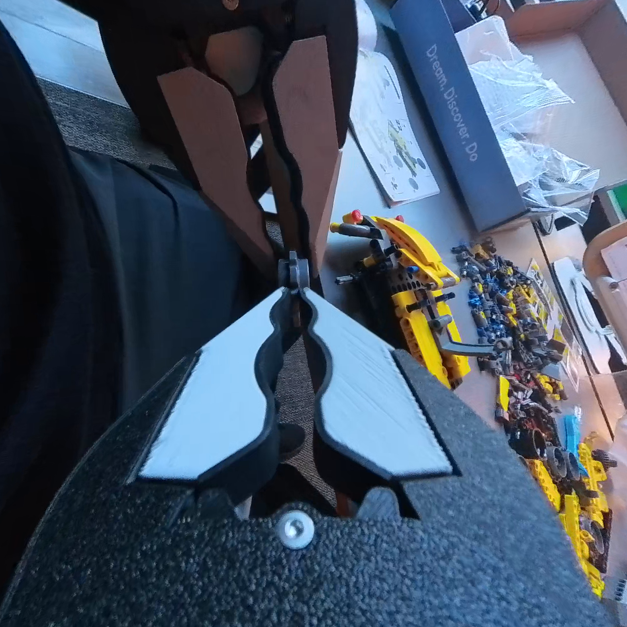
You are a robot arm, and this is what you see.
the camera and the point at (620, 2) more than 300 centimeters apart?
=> yep
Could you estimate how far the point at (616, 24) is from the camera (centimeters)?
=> approximately 60.3 centimeters
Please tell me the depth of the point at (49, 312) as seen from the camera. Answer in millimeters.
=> approximately 130 millimeters
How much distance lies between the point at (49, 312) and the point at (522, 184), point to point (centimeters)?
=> approximately 56.1 centimeters
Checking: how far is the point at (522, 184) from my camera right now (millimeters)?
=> approximately 476 millimeters
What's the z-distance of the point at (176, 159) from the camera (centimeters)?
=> approximately 13.0 centimeters
